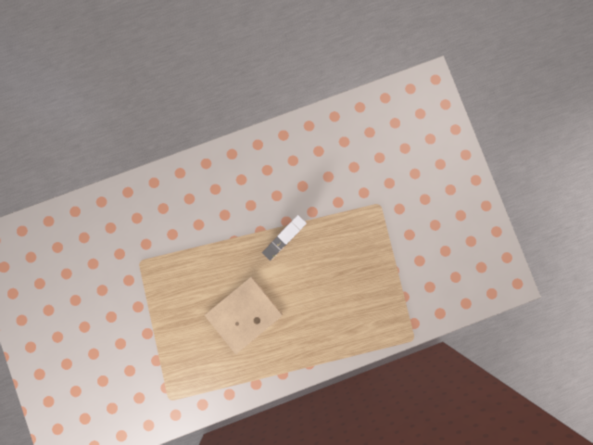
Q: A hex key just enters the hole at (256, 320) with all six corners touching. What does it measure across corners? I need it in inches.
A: approximately 0.6 inches
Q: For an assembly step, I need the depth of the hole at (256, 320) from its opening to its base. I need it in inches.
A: approximately 0.4 inches
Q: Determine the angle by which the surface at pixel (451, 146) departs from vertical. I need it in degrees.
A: approximately 90 deg
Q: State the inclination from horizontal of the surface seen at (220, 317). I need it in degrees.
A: approximately 0 deg
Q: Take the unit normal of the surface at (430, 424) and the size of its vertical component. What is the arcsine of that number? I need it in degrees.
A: approximately 0 deg
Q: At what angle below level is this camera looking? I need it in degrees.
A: approximately 87 deg
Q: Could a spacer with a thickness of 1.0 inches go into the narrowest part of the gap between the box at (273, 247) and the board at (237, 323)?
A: yes
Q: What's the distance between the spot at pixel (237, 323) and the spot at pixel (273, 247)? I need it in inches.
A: approximately 6.9 inches
